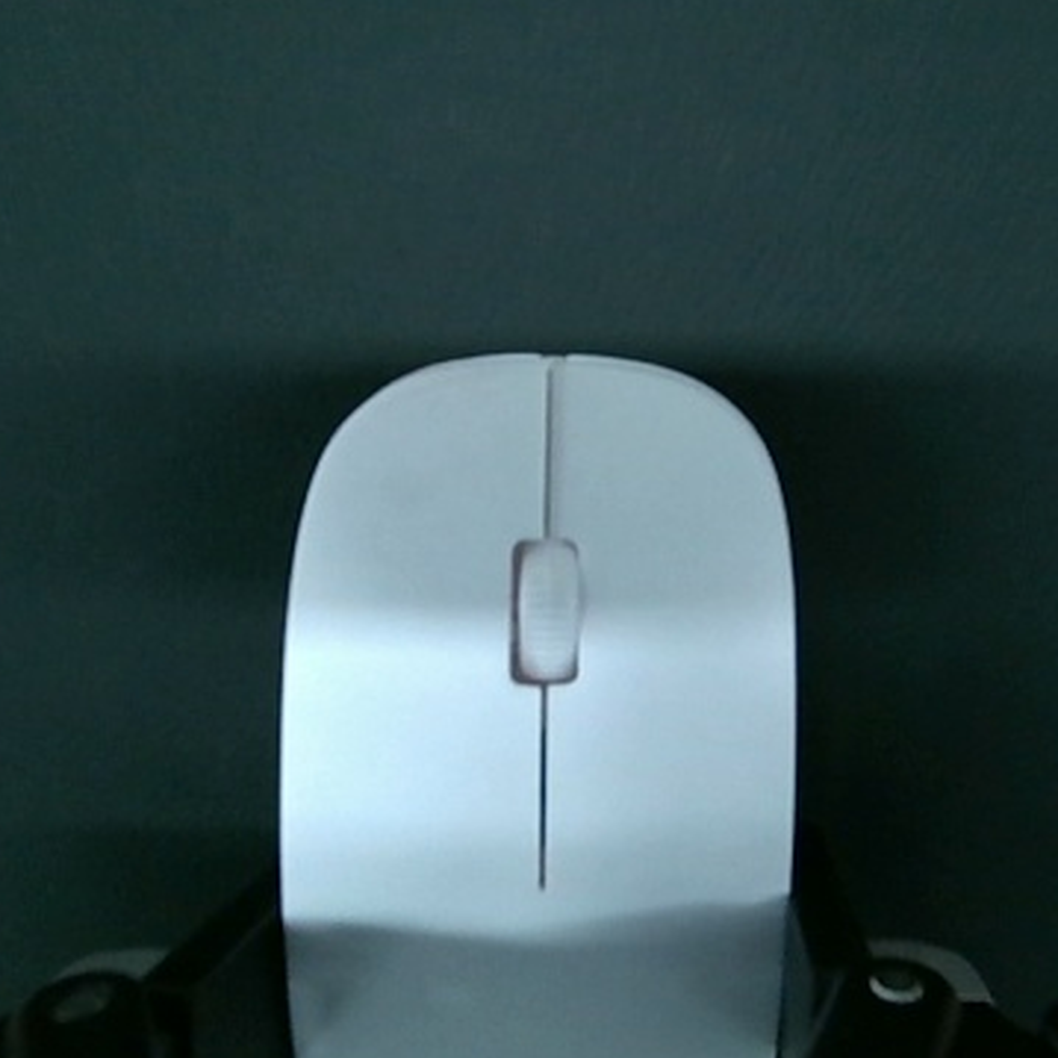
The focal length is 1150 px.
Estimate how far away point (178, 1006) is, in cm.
11.0
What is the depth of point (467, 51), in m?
0.144
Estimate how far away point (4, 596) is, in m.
0.154
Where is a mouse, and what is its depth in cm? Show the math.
Pixel: (537, 705)
Edges: (281, 747), (794, 747)
Size in the image = 794 - 281 = 513 px
Physical size ≈ 5.5 cm
Distance from the camera = focal length · physical size / size in the image = 1150 · 5.5 / 513 = 12.3 cm
